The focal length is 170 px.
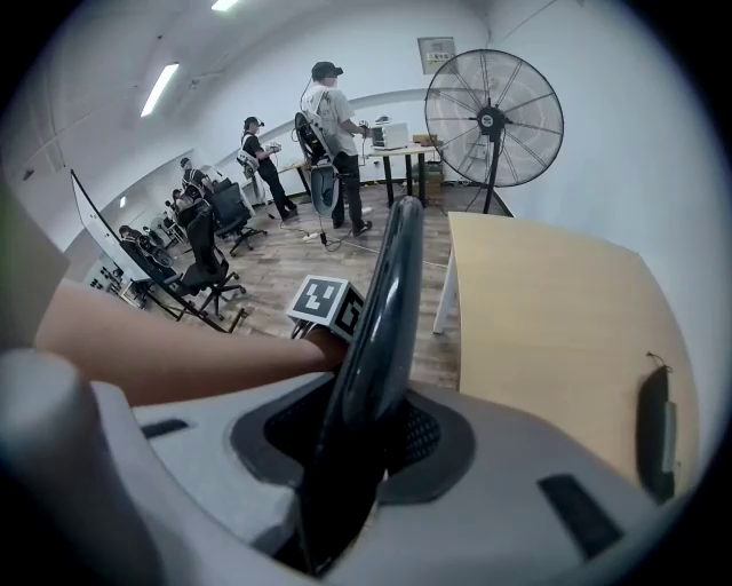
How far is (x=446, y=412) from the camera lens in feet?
0.20

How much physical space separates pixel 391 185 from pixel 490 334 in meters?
2.27

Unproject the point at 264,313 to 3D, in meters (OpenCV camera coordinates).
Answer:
(-0.847, 0.183, 1.499)

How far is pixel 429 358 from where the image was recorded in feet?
3.19

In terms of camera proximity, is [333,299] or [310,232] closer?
[333,299]

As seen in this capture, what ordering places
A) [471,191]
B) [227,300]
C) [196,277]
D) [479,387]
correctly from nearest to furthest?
[479,387] → [196,277] → [227,300] → [471,191]

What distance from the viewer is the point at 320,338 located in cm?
21.1

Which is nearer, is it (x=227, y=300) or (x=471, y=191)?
(x=227, y=300)

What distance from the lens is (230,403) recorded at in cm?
6.3

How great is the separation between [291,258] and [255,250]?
2.844 feet

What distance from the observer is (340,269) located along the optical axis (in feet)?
5.32

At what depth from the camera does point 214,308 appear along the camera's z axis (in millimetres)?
1740

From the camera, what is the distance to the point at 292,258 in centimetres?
194.8

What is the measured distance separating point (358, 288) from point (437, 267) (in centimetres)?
70.2

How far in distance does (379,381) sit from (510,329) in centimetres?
35.2

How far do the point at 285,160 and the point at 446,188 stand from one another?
297.3 cm

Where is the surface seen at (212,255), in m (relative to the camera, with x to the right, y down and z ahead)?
(-1.401, -0.369, 1.381)

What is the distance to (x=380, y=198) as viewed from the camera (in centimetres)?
244.2

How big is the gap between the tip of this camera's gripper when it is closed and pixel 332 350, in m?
0.11

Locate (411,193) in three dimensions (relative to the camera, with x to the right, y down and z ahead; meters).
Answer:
(0.824, -1.472, 2.272)

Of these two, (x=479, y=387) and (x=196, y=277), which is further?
(x=196, y=277)

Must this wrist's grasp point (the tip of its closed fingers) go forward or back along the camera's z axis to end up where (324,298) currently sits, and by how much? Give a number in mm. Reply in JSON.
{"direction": "forward", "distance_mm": 99}

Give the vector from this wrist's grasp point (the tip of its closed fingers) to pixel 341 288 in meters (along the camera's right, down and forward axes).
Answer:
(-0.010, -0.058, 0.102)

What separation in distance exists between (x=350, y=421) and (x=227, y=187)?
139.39 inches

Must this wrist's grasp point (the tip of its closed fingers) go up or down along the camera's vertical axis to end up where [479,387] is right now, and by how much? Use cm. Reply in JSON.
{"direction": "down", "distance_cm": 10.0}

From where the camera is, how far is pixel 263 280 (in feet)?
5.95

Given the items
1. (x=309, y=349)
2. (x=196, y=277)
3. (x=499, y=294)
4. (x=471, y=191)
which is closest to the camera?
(x=309, y=349)
